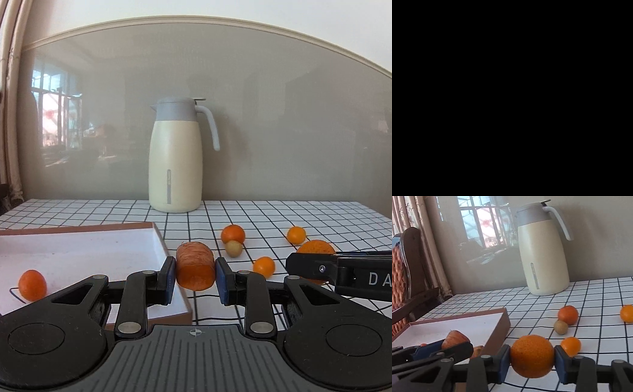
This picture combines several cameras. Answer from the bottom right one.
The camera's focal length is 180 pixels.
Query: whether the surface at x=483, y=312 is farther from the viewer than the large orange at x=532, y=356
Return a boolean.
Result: True
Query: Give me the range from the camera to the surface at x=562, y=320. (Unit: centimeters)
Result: 32.9 centimeters.
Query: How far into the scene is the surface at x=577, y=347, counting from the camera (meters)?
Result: 0.255 meters.
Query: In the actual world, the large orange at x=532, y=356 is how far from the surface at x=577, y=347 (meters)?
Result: 0.168 meters.
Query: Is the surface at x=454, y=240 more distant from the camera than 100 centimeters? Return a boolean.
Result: False
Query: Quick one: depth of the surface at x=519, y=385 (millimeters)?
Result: 238 millimeters.
